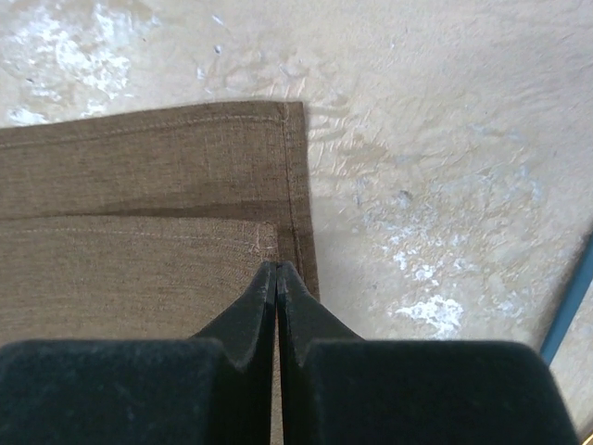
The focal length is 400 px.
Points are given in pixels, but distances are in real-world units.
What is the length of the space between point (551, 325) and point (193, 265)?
0.185m

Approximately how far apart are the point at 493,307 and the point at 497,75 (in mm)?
114

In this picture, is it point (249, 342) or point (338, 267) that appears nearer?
point (249, 342)

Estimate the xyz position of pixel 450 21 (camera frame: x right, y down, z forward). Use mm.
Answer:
(70, -91, 186)

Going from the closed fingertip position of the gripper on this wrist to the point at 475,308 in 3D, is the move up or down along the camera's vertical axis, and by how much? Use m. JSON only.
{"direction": "down", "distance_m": 0.027}

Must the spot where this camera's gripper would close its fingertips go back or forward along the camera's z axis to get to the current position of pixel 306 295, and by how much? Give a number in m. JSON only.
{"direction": "back", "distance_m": 0.042}

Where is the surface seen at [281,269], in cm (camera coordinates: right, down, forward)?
(-0.5, 1.6, 13.5)

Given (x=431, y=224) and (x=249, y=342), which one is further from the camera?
(x=431, y=224)

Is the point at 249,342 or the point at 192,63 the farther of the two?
the point at 192,63

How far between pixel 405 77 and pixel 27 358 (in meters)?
0.192

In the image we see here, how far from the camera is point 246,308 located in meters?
0.097

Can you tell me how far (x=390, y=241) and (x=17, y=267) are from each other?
200mm

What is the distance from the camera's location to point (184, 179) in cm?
20.1

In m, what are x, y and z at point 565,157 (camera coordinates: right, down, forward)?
(0.129, -0.031, 0.196)

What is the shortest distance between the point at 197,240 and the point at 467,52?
157 mm

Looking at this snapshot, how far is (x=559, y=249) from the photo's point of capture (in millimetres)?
205

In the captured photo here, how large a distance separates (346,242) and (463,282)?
0.210ft

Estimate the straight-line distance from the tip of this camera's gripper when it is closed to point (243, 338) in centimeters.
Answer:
7.1

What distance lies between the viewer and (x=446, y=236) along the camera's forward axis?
20.4cm

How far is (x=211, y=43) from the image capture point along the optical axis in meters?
0.189

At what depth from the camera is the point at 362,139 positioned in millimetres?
196

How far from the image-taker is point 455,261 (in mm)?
207

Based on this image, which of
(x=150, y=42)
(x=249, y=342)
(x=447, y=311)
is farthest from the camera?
(x=447, y=311)

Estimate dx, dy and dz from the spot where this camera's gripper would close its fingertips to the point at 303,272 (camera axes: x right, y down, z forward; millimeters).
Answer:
(11, 8, 58)

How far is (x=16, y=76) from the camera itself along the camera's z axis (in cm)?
19.3

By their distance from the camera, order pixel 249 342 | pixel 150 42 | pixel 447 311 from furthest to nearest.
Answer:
pixel 447 311, pixel 150 42, pixel 249 342

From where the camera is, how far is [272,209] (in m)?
0.201
